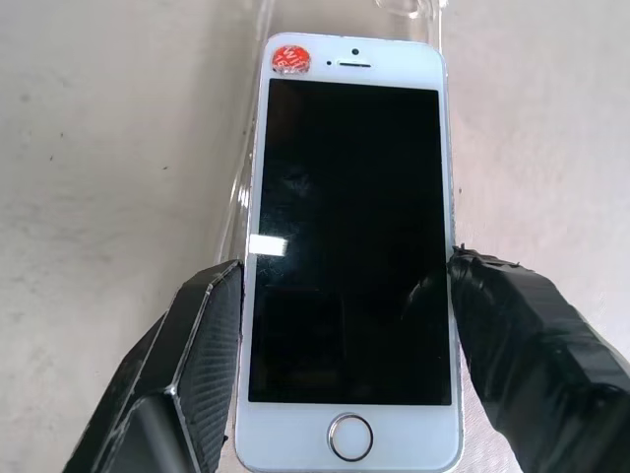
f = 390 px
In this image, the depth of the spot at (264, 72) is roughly 11 cm.
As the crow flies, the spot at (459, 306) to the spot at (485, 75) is 8 cm.
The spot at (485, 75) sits 13 cm from the camera.
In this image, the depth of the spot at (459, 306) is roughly 9 cm.
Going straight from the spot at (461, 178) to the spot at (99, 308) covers 11 cm.
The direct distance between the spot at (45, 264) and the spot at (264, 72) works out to 8 cm.
